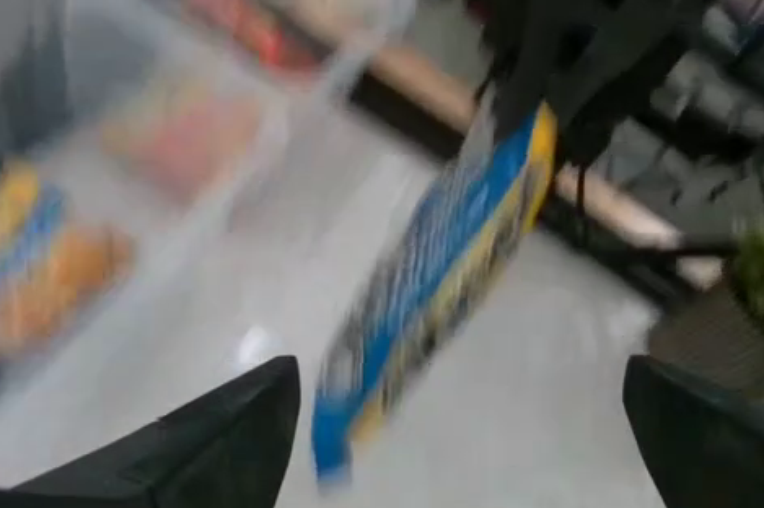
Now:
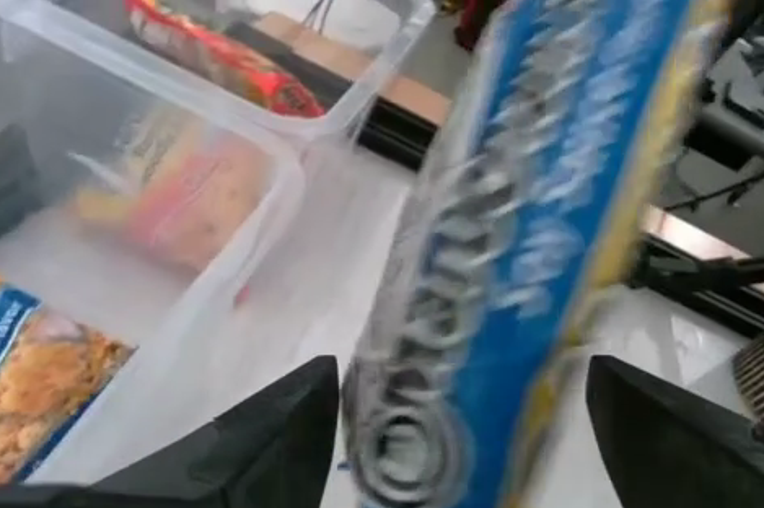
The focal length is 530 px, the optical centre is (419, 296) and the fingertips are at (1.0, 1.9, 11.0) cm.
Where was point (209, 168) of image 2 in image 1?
[217, 107]
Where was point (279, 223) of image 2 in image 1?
[266, 163]
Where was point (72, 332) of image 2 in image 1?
[96, 228]
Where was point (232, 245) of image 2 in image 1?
[224, 178]
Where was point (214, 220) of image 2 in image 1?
[214, 152]
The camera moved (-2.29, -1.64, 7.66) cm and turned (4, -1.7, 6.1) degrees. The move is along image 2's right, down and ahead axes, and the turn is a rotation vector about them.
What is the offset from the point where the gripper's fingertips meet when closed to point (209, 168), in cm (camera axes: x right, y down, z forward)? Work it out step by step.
Same point in image 1: (217, 107)
Lens distortion: small, but the shift is too small to rely on once the turn is undone
Depth ~ 24.9 cm
Right of the camera ~ -10.0 cm
Down from the camera ~ -6.1 cm
From the fingertips = (right, down, depth) - fingertips = (-10.0, -6.1, 24.9) - (1.0, 1.9, 11.0) = (-11.0, -8.0, 13.9) cm
Between the fingers? no
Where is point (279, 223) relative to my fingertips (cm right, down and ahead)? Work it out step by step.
Same point in image 1: (266, 163)
Lens distortion: small
Corrected for the turn = (266, 163) rotated by (-4, 1.7, -6.1) degrees = (274, 218)
Shift in x = 274 - 279 = -5 px, too small to triangulate
Depth ~ 19.5 cm
Right of the camera = (x - centre x) * depth / focal length = (279 - 419) * 19.5 / 530 = -5.2 cm
Down from the camera = (y - centre y) * depth / focal length = (223 - 296) * 19.5 / 530 = -2.7 cm
From the fingertips = (right, down, depth) - fingertips = (-5.2, -2.7, 19.5) - (1.0, 1.9, 11.0) = (-6.2, -4.6, 8.5) cm
Between the fingers? no
